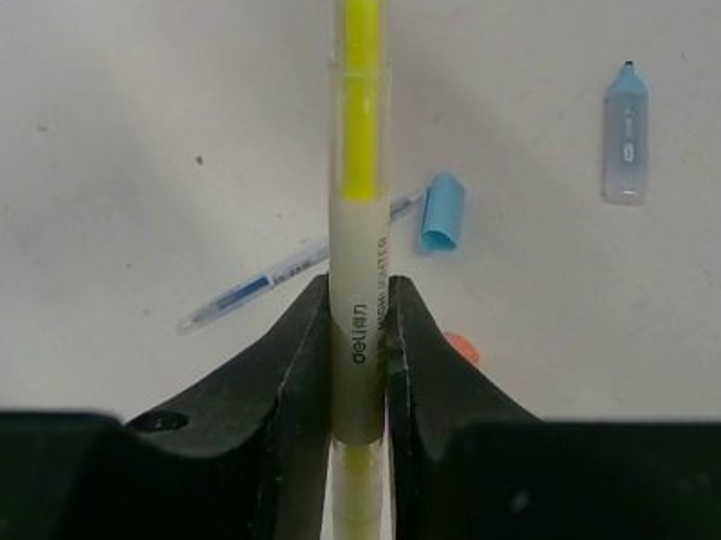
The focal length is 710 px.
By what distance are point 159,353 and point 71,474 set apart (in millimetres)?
374

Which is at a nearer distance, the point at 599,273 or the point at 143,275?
the point at 599,273

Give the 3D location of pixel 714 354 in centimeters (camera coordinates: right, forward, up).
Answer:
(17.9, 35.2, -4.3)

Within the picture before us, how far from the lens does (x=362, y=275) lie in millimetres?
116

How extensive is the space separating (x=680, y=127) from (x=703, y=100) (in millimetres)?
27

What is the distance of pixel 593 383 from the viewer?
35.4 cm

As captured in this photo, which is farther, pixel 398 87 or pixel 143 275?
pixel 398 87

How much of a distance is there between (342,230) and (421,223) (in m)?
0.297

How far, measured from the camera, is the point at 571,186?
0.405m

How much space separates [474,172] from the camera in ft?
1.372

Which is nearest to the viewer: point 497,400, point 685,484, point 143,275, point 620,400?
point 685,484

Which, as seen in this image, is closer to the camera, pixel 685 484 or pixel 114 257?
pixel 685 484

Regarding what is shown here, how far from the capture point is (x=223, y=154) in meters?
0.450

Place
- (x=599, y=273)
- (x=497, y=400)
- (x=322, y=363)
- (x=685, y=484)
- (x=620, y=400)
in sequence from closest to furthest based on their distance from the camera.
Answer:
(x=685, y=484) → (x=497, y=400) → (x=322, y=363) → (x=620, y=400) → (x=599, y=273)

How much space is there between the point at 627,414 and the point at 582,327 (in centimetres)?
4.8

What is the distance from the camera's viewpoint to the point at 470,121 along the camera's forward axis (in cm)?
43.5

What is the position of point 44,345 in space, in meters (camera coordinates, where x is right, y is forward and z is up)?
(-0.177, 0.407, -0.042)

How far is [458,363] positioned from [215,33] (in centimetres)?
45.5

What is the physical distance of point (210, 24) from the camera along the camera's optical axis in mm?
505

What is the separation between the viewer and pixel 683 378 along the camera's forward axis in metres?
0.349

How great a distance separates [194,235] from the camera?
1.395 ft

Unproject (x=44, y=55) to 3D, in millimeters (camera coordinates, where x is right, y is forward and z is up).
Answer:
(-230, 513, 157)

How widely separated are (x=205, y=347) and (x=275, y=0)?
0.265 meters
